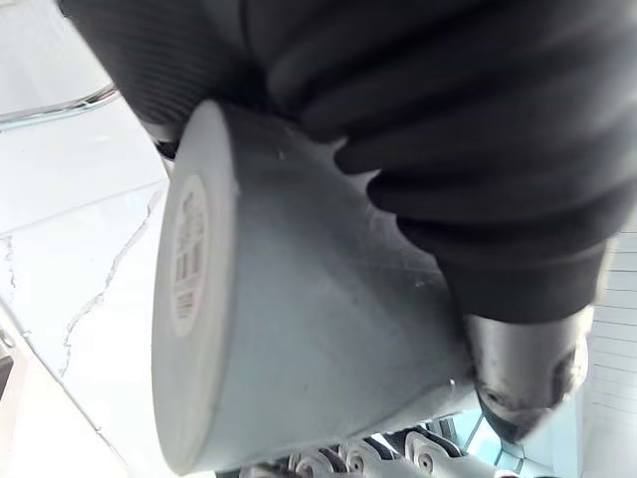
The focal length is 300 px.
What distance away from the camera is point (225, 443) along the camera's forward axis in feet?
0.203

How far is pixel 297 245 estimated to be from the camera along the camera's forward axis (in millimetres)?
66

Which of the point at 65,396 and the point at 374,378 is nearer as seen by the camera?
the point at 374,378

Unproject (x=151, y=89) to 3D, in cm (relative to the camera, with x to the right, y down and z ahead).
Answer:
(-4.4, -4.0, 7.7)

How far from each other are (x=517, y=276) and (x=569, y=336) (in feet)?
0.080

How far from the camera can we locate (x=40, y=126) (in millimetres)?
466

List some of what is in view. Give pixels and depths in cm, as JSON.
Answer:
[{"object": "cup", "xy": [298, 328], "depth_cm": 6.5}]

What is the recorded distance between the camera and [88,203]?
0.509m

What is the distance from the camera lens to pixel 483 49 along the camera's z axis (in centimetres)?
4.5

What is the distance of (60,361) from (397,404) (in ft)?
2.088

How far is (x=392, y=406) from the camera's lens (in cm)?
7.8

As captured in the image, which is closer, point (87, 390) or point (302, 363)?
point (302, 363)

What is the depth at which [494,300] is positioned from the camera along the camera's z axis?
0.070m

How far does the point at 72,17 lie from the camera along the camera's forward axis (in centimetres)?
6.4

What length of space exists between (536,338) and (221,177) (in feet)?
0.268

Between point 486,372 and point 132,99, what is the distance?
4.87 inches

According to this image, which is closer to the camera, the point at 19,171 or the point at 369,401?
the point at 369,401

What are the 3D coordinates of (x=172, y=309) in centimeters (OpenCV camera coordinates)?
(-4.4, 1.7, 8.6)
